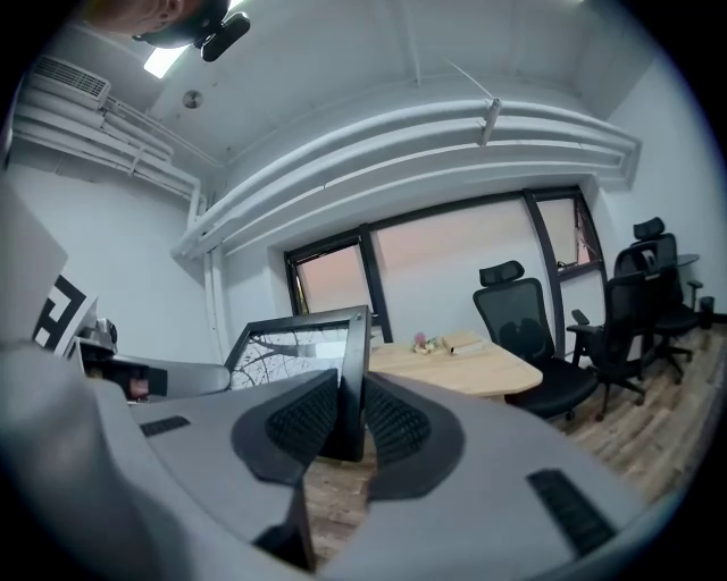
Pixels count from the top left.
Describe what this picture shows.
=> A fisheye view past a gripper's grey and black jaws shows a white-walled office with a framed panel, a light wooden table, black mesh chairs, windows and pipes overhead.
The table seen at column 456, row 363 or point column 423, row 398, farther from camera?
=> table seen at column 456, row 363
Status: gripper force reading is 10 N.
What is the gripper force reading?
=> The gripper force reading is 10 N.
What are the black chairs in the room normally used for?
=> They are normally used for sitting on, usually while working at a desk.
what depth is point column 373, row 241 at
[m] Leave out the unit.
=> 1.595
Is point column 436, row 296 nearer to the point the photo was taken from than point column 493, row 268? Yes or no?
=> No.
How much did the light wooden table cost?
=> I can't tell what the table cost from a photo.
